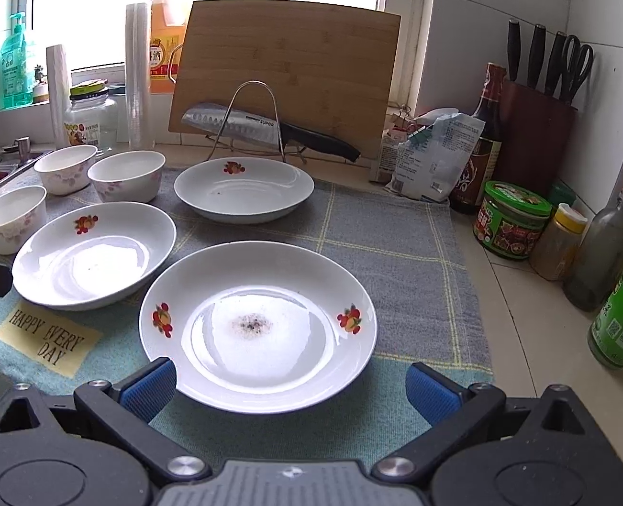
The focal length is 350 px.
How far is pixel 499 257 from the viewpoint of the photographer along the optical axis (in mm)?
439

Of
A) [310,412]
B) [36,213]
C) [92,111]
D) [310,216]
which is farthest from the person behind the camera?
[92,111]

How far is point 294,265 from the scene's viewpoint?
12.91 inches

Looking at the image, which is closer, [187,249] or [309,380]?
[309,380]

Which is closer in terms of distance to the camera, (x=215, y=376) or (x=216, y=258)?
(x=215, y=376)

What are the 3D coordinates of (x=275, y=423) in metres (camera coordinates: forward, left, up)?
(0.217, 0.023, -0.113)

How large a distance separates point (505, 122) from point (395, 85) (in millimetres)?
255

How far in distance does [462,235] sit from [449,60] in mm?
308

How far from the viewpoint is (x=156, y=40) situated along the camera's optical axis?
551 mm

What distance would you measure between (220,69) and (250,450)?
0.547 m

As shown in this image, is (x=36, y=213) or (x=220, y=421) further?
(x=36, y=213)

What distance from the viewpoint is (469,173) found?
1.632ft

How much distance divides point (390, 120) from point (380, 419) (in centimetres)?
48.2

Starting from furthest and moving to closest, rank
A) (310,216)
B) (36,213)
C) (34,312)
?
1. (310,216)
2. (36,213)
3. (34,312)

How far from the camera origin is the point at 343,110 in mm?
516

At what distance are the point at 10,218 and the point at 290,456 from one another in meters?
0.449

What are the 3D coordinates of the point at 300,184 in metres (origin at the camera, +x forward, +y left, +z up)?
(0.476, 0.014, 0.093)

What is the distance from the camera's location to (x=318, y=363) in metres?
0.256

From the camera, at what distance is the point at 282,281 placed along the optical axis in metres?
0.323

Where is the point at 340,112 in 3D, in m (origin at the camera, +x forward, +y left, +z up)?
(0.518, -0.046, 0.216)

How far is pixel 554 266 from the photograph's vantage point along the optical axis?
39.9cm

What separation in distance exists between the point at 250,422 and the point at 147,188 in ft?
1.064

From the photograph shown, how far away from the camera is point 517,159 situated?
475 millimetres
